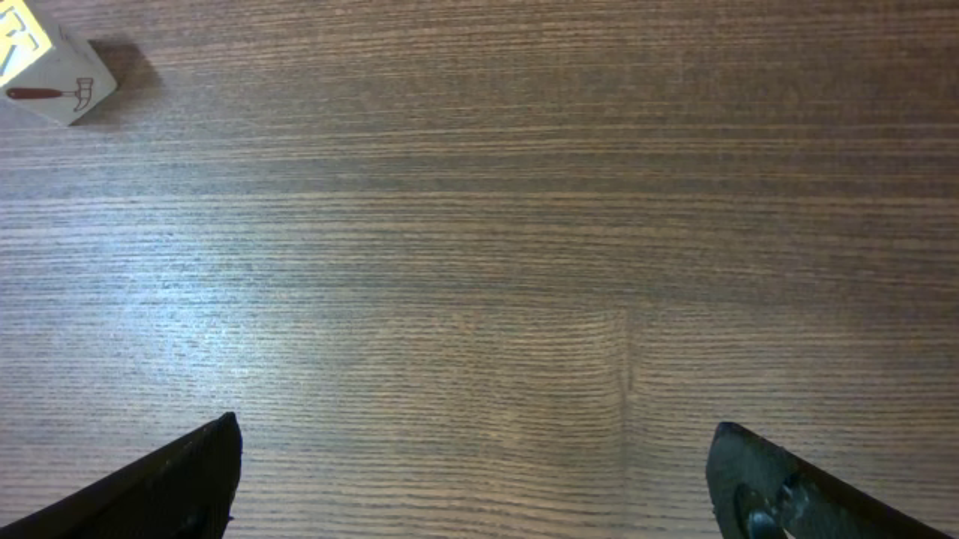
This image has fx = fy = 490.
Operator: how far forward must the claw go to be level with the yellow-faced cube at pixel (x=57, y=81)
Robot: About 0.130m
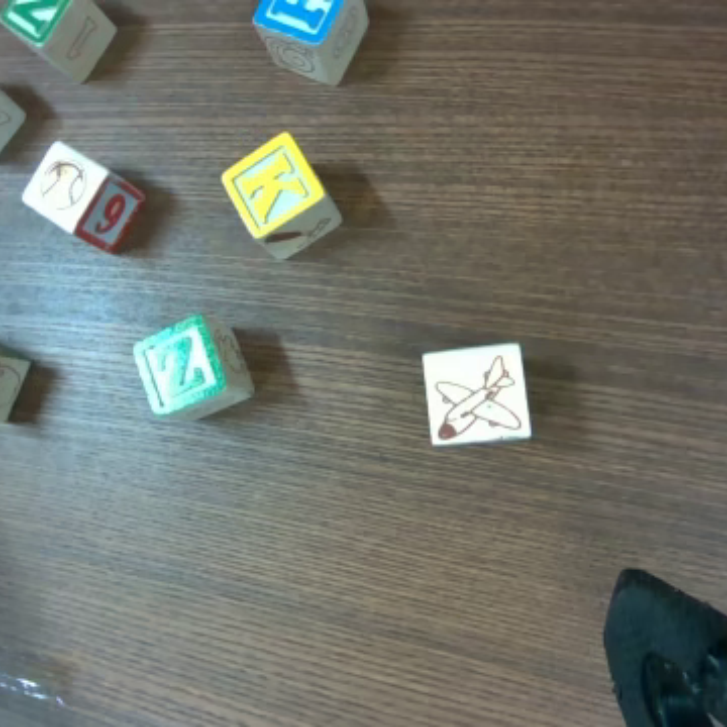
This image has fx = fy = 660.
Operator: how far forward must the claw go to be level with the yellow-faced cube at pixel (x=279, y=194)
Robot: About 0.161m
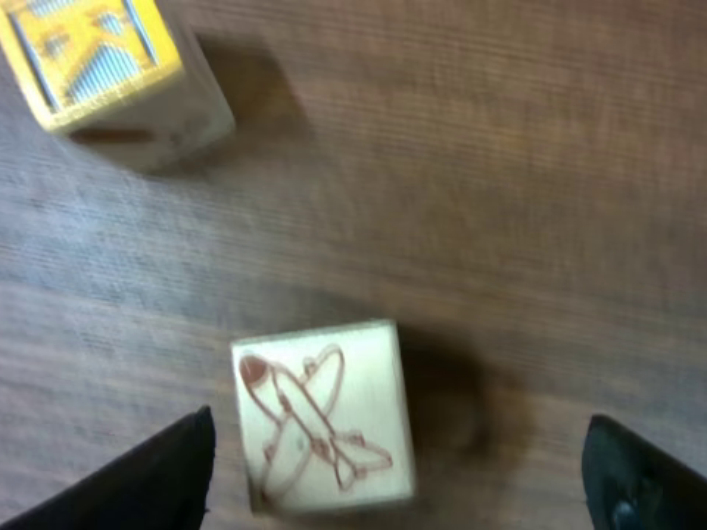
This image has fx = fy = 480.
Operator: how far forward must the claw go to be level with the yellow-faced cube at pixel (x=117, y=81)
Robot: About 0.025m
